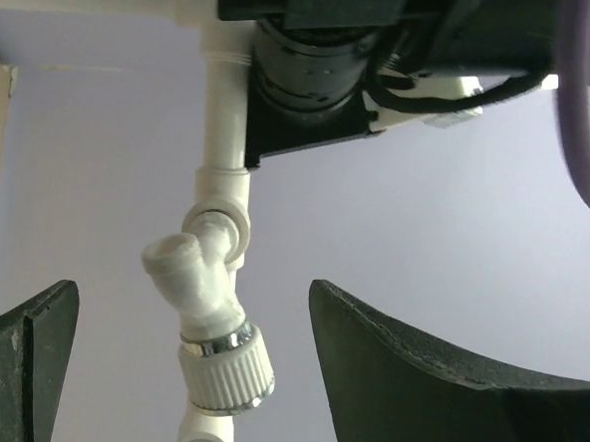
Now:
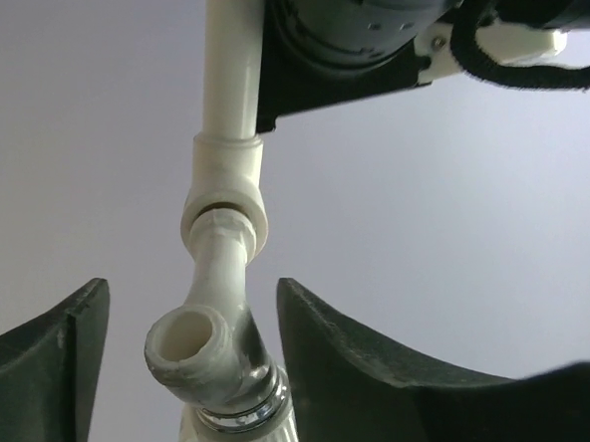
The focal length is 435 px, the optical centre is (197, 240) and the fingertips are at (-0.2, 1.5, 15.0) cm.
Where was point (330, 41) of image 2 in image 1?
[287, 89]
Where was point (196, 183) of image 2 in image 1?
[196, 201]
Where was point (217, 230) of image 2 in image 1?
[207, 224]
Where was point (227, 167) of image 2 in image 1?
[220, 189]
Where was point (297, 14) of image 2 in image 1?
[264, 71]
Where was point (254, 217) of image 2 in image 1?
[238, 221]
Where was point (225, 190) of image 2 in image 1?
[216, 199]
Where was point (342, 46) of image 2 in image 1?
[295, 92]
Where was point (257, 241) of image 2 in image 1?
[243, 241]
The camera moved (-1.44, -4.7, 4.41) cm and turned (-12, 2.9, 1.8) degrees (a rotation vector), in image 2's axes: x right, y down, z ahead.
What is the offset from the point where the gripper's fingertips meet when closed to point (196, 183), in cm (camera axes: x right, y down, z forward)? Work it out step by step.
Same point in image 1: (196, 201)
Lens distortion: small
Without the rotation = (196, 201) rotated by (12, -2.9, -1.8) degrees = (171, 106)
Parallax in y = 106 − 183 = -77 px
Pixels from centre = 106 − 240 = -134 px
Depth = (focal length × move down − pixels from centre × move ahead) ÷ parallax = (435 × (-4.7) − (-134) × 4.41) ÷ (-77) = (-2044.5 − (-590.94)) ÷ (-77) = -1453.56 ÷ (-77) = 18.9 cm
Right of the camera = (x − centre x) × depth ÷ focal length = (196 − 197) × 18.9 ÷ 435 = 0.0 cm
Down from the camera = (y − centre y) × depth ÷ focal length = (183 − 240) × 18.9 ÷ 435 = -2.5 cm
From the fingertips = (right, down, depth) − fingertips = (0.0, -2.5, 18.9) − (-0.2, 1.5, 15.0) = (0.2, -4.0, 3.9) cm
Between the fingers? no
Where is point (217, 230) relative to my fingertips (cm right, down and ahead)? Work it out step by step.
Same point in image 1: (207, 224)
Lens distortion: small
Without the rotation = (207, 224) rotated by (12, -2.9, -1.8) degrees = (183, 131)
Parallax in y = 131 − 230 = -99 px
Pixels from centre = 131 − 240 = -109 px
Depth = (focal length × move down − pixels from centre × move ahead) ÷ parallax = (435 × (-4.7) − (-109) × 4.41) ÷ (-99) = (-2044.5 − (-480.69)) ÷ (-99) = -1563.81 ÷ (-99) = 15.8 cm
Right of the camera = (x − centre x) × depth ÷ focal length = (217 − 197) × 15.8 ÷ 435 = 0.7 cm
Down from the camera = (y − centre y) × depth ÷ focal length = (230 − 240) × 15.8 ÷ 435 = -0.4 cm
From the fingertips = (right, down, depth) − fingertips = (0.7, -0.4, 15.8) − (-0.2, 1.5, 15.0) = (0.9, -1.9, 0.8) cm
Between the fingers? no
